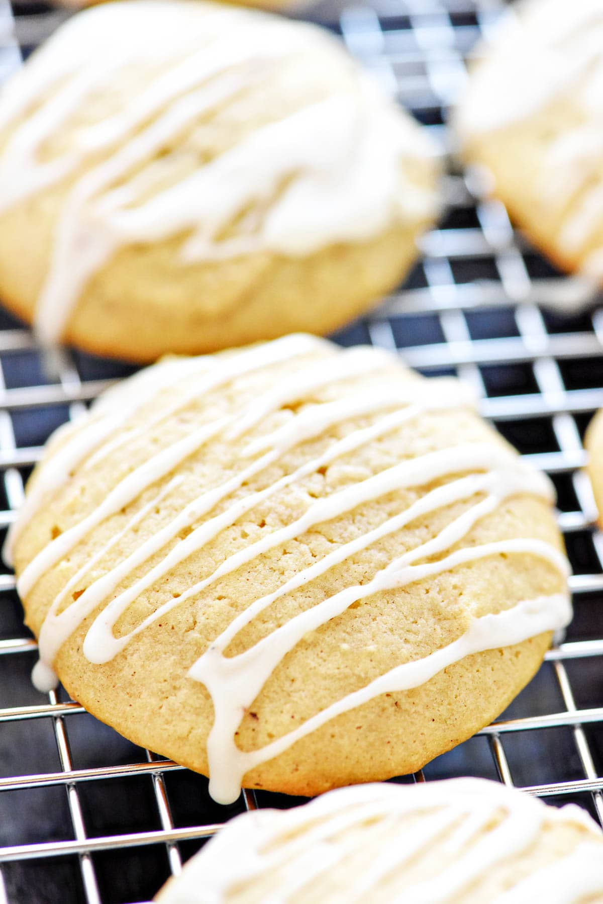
1. Tell me the distance between the glazed cookie @ 288,566 and the spot at pixel 147,74. In cm, please. Digits only.
8.2
2. Please determine whether the spot at pixel 147,74 is closer to the camera than the spot at pixel 161,665.
No.
3. i need the depth for the spot at pixel 283,753
In cm, please. Digits only.
17.1
4. What's the depth to the glazed cookie @ 288,566 (cm)? Digits only.
17.5
5. Could you estimate how far the spot at pixel 123,674 is from the camera (cm)? Digits only.
17.4
6. I want to know how far the spot at pixel 123,674 is from the spot at pixel 161,665. In cm, please. Digits only.
0.5
